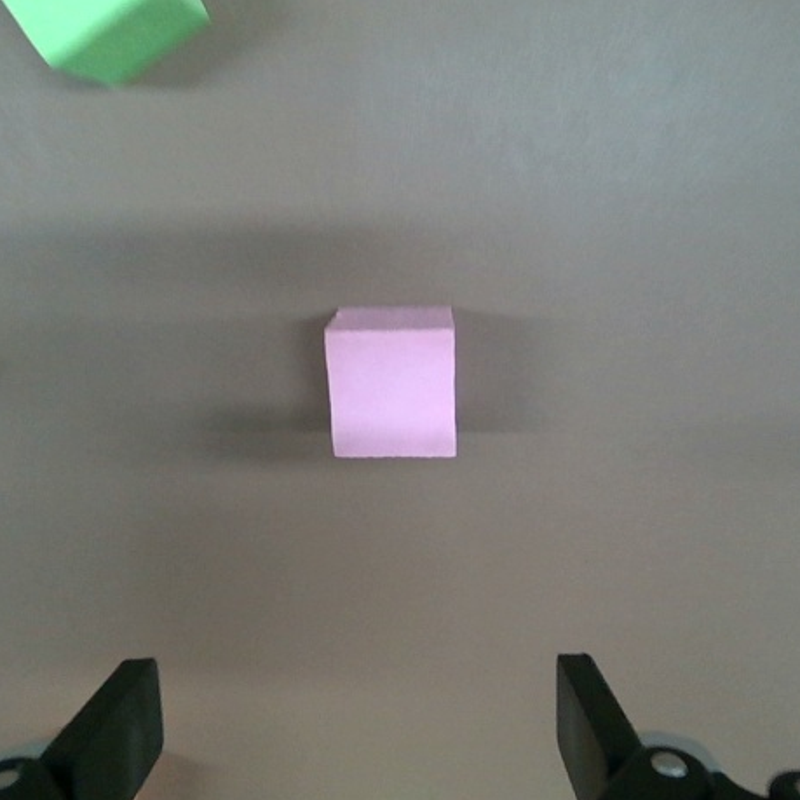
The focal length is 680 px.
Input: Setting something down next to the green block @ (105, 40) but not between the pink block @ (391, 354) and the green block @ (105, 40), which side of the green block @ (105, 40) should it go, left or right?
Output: left
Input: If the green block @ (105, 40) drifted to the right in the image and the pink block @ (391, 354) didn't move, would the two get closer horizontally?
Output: yes
